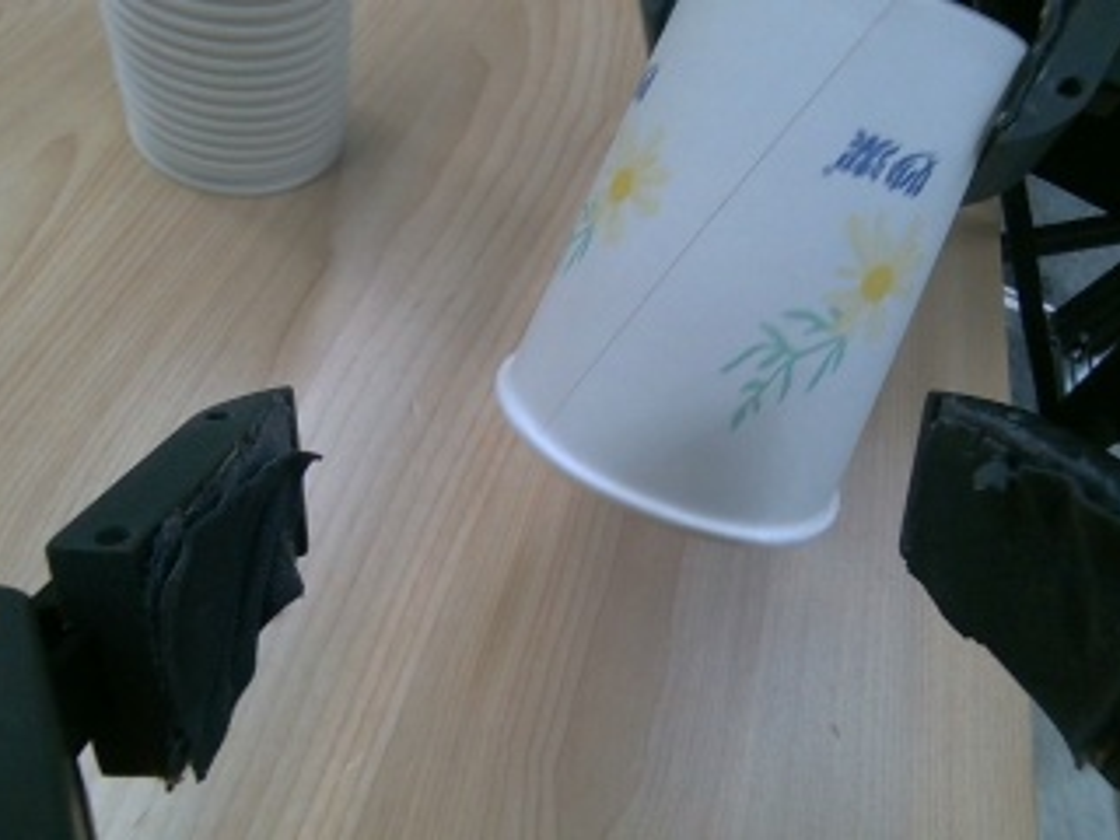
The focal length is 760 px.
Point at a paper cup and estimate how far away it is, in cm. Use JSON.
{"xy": [691, 379], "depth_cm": 12.0}
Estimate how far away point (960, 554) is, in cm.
7.8
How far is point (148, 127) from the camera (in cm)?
24.0
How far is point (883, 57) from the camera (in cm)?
10.4
